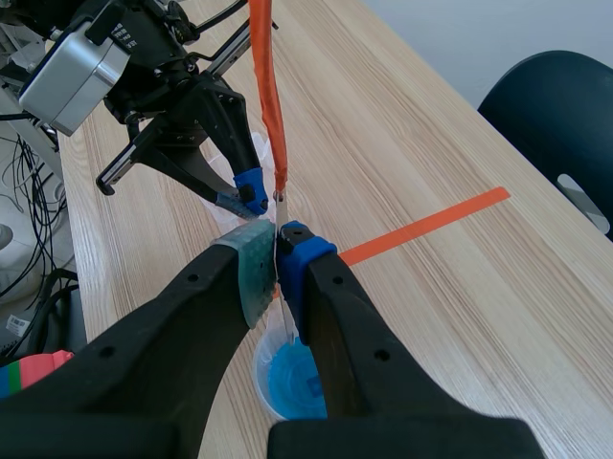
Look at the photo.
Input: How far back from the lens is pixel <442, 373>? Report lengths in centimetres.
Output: Pixel <442, 373> sits about 37.9 centimetres away.
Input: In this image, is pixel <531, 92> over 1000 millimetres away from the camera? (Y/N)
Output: N.
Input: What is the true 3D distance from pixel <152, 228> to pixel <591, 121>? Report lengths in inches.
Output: Around 24.1 inches, point to point.
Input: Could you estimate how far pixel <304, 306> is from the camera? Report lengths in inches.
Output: Somewhere near 4.2 inches.
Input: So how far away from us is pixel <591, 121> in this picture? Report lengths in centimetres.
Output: 51.4 centimetres.
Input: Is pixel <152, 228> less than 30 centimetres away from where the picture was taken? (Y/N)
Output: N.
